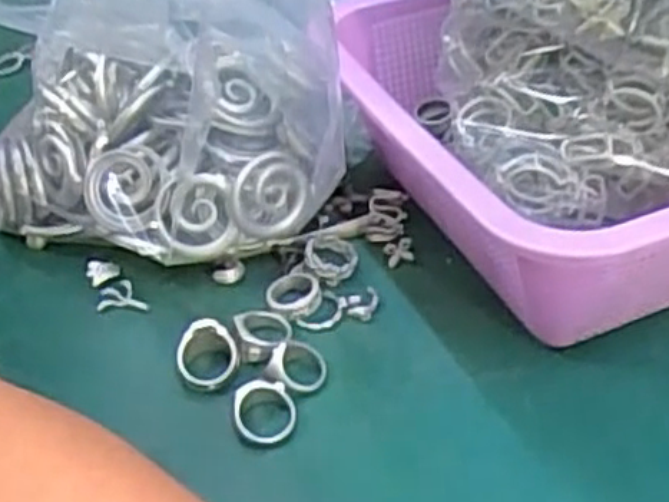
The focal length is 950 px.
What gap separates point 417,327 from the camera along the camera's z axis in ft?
1.322

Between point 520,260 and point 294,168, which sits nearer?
point 520,260

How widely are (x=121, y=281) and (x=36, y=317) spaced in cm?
3.9

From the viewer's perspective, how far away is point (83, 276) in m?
0.436

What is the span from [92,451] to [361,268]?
176 mm

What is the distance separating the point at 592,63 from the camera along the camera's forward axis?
37.1 cm

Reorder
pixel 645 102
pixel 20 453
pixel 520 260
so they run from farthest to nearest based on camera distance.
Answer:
pixel 645 102, pixel 520 260, pixel 20 453

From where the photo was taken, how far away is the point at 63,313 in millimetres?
420

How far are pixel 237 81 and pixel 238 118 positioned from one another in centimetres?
1.7

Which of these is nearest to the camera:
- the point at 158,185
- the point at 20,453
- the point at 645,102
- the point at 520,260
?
the point at 20,453

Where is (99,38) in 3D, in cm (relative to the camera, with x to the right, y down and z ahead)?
(-10.4, -9.4, 41.6)

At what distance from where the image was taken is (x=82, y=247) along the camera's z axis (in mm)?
440

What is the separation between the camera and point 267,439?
35.8 cm

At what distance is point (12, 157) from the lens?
0.432 meters

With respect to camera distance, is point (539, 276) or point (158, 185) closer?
point (539, 276)

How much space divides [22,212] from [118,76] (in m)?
0.077

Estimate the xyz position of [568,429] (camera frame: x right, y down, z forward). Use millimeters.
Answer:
(87, 66, 358)

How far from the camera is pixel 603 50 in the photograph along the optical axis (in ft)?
1.182

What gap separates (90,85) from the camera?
44.0 cm

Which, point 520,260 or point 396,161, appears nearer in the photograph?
point 520,260

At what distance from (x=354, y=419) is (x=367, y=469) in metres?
0.023

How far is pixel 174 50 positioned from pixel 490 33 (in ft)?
0.453

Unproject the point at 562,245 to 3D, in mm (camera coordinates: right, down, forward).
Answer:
(76, -2, 315)
